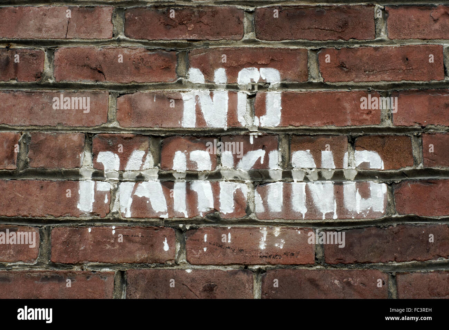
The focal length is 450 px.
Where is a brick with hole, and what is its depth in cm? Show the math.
Pixel: (249, 245)
Opposite edges: (185, 245), (314, 246)
Size in the image = √((314 − 185)² + (246 − 245)²) = 129 px
Real size ≈ 20.0 cm
Distance from the camera = focal length × real size ÷ size in the image = 450 × 20.0 ÷ 129 = 69.8 cm
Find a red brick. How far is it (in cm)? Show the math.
Pixel: (320, 200)
Opposite edges: (254, 200), (385, 199)
Size in the image = √((385 − 254)² + (200 − 199)²) = 131 px
Real size ≈ 20.5 cm
Distance from the camera = focal length × real size ÷ size in the image = 450 × 20.5 ÷ 131 = 70.4 cm
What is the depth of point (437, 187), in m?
0.707
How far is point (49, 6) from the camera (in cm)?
73.6
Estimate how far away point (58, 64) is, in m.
0.728
